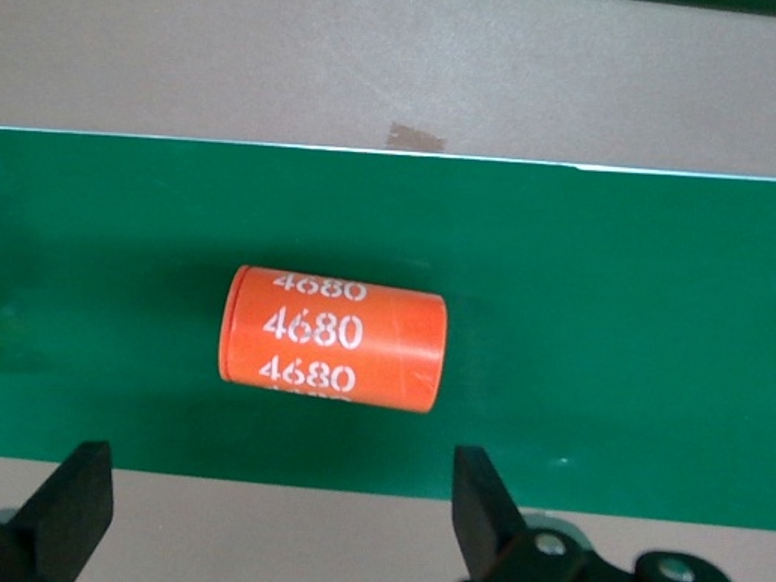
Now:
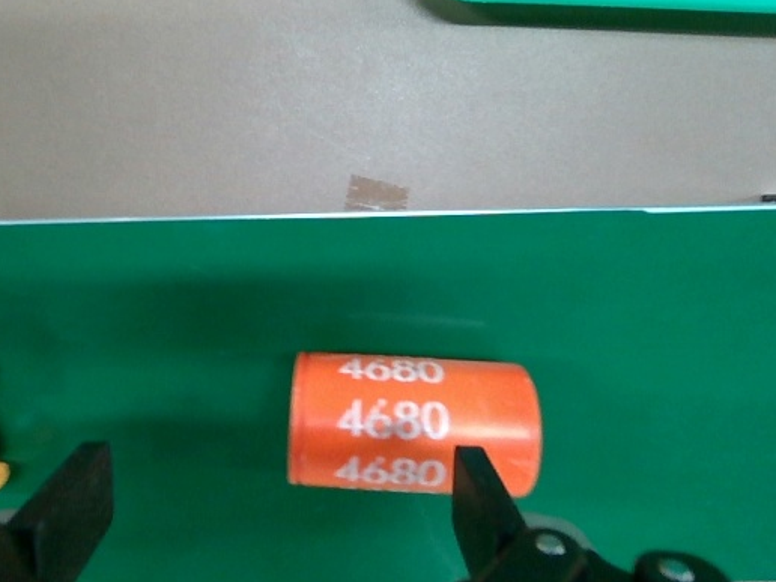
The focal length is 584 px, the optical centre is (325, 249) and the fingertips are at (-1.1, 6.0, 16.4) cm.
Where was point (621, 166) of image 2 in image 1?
[653, 136]
